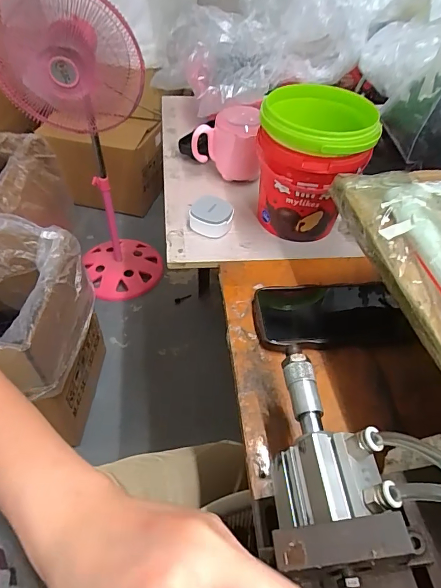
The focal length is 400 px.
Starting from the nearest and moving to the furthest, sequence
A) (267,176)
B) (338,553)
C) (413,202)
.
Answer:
(338,553)
(413,202)
(267,176)

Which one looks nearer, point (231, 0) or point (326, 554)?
point (326, 554)

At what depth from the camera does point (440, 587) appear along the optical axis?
9.56 inches

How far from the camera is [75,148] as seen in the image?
1.497m

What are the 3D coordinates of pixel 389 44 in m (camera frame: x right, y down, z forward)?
(0.263, -0.389, 0.625)

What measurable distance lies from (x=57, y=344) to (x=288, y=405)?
591mm

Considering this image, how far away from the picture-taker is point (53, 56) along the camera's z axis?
2.841 feet

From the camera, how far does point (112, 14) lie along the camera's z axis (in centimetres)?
83.3

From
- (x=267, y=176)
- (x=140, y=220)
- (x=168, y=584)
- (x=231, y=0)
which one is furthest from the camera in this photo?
(x=140, y=220)

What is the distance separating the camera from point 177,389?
46.31 inches

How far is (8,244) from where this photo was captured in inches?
34.36

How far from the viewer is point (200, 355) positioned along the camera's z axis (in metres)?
1.217

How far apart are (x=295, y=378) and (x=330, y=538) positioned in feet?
0.381

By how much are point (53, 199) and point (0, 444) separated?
1154mm

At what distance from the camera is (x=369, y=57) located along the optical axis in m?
0.642

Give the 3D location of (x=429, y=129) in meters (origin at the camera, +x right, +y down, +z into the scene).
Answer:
(0.235, -0.184, 0.450)

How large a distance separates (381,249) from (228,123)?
0.324m

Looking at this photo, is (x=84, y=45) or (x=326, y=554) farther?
(x=84, y=45)

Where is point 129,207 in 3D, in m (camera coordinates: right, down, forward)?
(-0.384, -0.365, 1.692)

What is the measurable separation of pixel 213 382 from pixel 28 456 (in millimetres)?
957

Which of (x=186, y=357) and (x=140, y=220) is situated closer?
(x=186, y=357)

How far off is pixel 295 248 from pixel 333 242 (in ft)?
0.186

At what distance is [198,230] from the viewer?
1.727 feet
